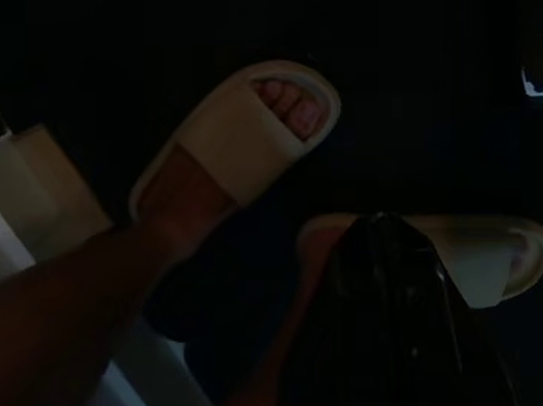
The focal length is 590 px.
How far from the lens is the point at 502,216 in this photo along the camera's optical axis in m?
0.597

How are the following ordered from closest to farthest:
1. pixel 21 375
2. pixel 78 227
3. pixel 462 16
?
pixel 21 375 < pixel 462 16 < pixel 78 227

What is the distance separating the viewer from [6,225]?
61.8cm

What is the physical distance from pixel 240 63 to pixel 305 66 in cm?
6.7

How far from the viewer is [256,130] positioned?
577 millimetres

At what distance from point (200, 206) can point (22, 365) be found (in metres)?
0.254

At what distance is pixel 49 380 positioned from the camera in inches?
14.98

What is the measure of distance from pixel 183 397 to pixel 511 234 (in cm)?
47.0

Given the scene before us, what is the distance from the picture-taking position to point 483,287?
60.3cm

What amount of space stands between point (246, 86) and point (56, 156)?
22.8 centimetres

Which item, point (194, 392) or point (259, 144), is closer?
point (259, 144)

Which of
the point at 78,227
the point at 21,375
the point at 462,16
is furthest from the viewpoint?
the point at 78,227

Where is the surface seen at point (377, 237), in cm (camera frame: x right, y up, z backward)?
(1.7, -0.5, -9.2)

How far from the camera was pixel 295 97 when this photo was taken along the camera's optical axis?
0.571 metres

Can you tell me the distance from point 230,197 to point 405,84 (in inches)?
8.16

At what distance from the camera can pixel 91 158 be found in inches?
26.13

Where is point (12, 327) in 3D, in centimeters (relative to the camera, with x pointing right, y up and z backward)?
(-15.6, -7.5, -38.0)

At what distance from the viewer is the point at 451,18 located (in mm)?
528

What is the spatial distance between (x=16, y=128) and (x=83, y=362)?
13.70 inches

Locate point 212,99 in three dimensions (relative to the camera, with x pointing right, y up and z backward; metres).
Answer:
(-0.057, 0.103, -0.583)

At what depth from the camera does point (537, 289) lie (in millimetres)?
644

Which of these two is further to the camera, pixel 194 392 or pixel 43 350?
pixel 194 392

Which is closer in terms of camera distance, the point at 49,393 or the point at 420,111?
the point at 49,393
